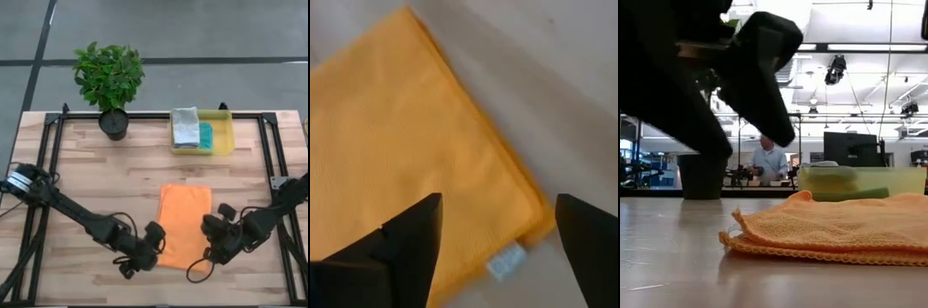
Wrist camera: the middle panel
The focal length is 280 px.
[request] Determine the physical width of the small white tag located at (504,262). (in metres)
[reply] 0.012 metres
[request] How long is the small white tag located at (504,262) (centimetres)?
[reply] 2.3 centimetres
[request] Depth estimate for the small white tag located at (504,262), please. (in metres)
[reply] 0.150 metres
